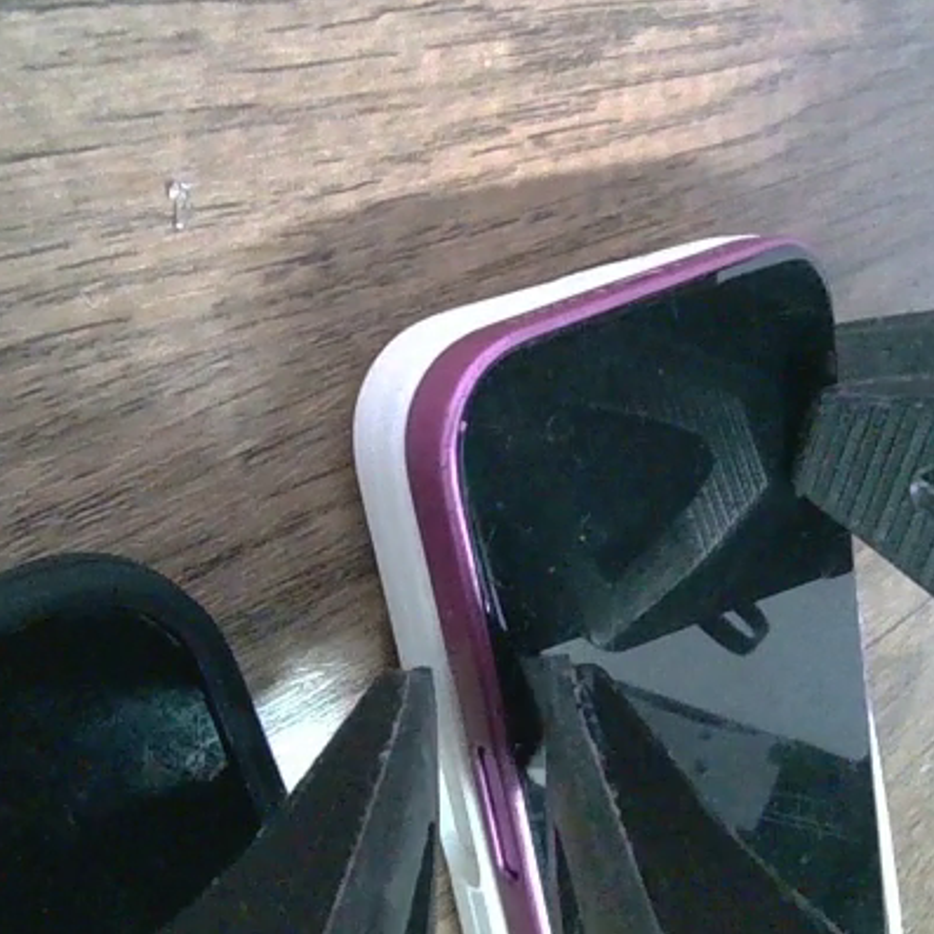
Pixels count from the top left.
Viewed through the wrist-mounted camera, the white phone case located at column 391, row 497 is displaced vertically from the gripper's boresight by 1.9 centimeters up.
Horizontally, the white phone case located at column 391, row 497 is offset from the gripper to the left.
